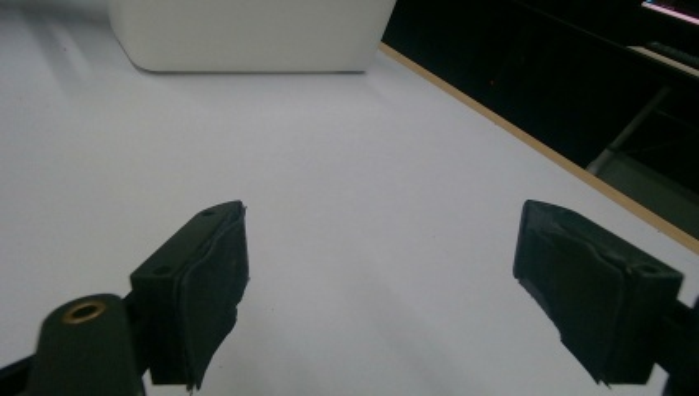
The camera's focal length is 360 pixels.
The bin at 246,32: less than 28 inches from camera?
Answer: Yes.
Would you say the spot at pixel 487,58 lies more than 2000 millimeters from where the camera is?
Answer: No.
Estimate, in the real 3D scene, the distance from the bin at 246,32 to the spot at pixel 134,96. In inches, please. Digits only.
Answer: 4.4
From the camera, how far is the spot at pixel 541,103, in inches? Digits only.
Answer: 74.3
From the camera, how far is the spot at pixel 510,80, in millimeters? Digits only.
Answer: 1537
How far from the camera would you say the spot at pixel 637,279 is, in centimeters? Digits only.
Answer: 6.5
